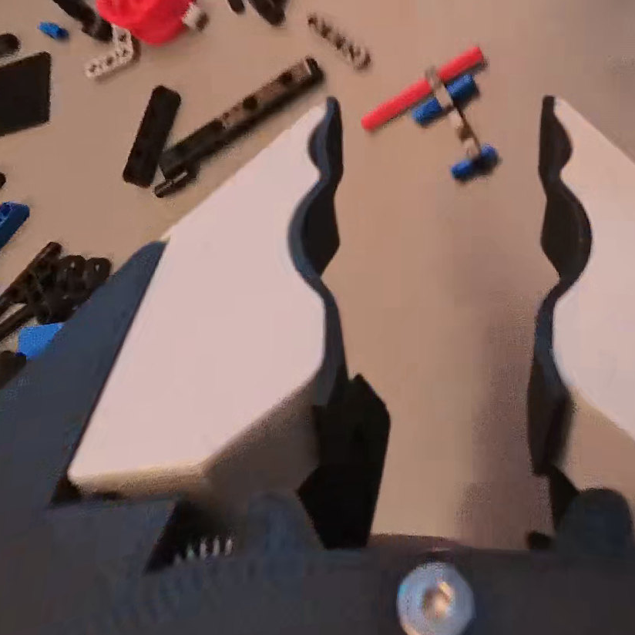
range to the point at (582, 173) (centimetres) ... 10
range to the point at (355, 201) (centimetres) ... 21
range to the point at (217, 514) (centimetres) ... 7
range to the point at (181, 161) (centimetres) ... 23
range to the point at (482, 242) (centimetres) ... 19
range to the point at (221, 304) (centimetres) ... 9
